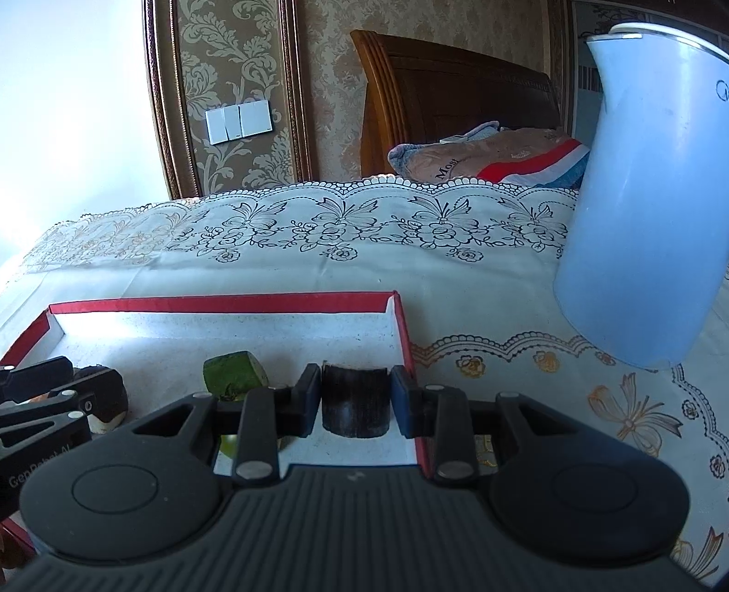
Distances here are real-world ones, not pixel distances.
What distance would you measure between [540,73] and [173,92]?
2.175 meters

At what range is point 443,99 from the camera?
3.568 ft

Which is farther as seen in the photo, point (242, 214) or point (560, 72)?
point (560, 72)

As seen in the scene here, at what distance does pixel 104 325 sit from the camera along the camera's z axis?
0.222 metres

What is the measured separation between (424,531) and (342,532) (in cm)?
1.2

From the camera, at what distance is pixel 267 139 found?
80.9 centimetres

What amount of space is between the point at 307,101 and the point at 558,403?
0.968 meters

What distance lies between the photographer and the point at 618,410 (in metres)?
0.157

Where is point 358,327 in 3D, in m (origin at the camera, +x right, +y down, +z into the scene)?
(-0.004, 0.020, 0.218)

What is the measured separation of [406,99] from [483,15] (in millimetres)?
892

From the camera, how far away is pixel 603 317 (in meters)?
0.197

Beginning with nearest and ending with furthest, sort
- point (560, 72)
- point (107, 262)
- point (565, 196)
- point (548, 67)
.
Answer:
point (107, 262)
point (565, 196)
point (548, 67)
point (560, 72)

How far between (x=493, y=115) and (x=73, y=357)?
1642 mm

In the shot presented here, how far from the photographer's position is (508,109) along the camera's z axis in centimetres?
140.6

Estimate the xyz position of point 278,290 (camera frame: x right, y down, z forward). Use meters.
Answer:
(-0.070, -0.004, 0.274)

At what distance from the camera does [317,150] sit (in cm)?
97.3

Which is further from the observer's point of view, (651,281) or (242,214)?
(242,214)

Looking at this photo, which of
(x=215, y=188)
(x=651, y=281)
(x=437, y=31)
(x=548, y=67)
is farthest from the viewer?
(x=548, y=67)

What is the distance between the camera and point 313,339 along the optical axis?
0.221 m

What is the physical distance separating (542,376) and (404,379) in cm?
12.4

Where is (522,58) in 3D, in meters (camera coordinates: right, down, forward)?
(0.965, -1.422, 1.538)

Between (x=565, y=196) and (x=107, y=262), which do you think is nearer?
(x=107, y=262)

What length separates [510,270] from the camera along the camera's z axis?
286 millimetres
